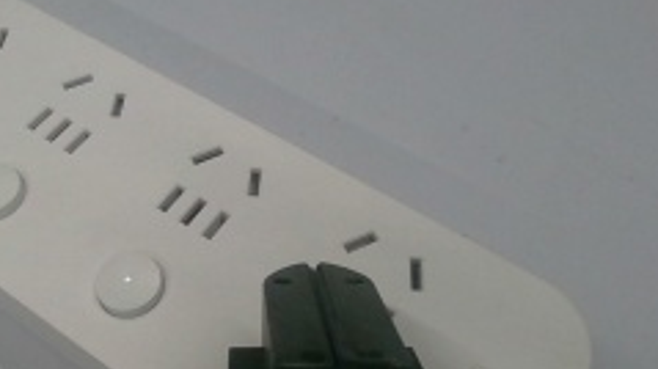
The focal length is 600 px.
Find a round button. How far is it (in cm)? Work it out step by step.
Position in the image: (133, 279)
Endpoints: (105, 309), (152, 263)
Apparent size = √((152 − 105)² + (309 − 263)²) = 66 px
Physical size ≈ 1.4 cm
Depth = focal length × physical size ÷ apparent size = 600 × 1.4 ÷ 66 = 12.7 cm
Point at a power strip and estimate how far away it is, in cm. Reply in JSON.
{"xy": [117, 202], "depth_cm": 14.0}
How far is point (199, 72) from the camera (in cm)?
20.0
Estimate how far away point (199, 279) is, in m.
0.131
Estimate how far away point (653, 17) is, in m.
0.205
